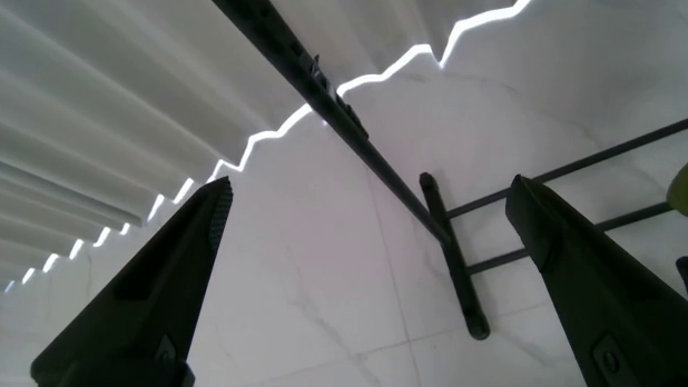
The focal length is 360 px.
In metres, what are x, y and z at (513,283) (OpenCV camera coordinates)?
(0.350, 0.185, 0.742)

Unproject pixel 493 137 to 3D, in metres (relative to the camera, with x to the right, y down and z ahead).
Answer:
(0.373, -0.140, 0.901)

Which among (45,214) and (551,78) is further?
(45,214)

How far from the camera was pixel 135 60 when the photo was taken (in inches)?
38.29

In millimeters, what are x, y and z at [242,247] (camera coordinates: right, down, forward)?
(-327, 174, 1152)

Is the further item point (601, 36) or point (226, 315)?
point (226, 315)

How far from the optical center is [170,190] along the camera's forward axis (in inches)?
55.57

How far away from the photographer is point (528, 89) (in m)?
0.911

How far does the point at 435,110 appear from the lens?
1020 mm

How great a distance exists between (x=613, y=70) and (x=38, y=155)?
1.647 metres

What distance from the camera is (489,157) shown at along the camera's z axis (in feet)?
2.894

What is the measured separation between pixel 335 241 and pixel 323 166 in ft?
0.868

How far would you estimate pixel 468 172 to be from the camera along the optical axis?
0.892m

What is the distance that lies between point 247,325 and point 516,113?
0.912m

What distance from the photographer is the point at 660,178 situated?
69.5cm

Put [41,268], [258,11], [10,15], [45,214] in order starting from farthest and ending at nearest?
[41,268], [45,214], [10,15], [258,11]

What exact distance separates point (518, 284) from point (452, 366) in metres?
0.215

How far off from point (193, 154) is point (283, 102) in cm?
38.4

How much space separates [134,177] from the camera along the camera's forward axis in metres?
1.313

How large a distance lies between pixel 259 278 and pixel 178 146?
55.7cm

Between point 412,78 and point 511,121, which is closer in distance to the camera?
point 511,121

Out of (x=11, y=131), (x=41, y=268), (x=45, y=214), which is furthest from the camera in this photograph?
(x=41, y=268)

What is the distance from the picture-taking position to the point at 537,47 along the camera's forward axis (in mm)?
950
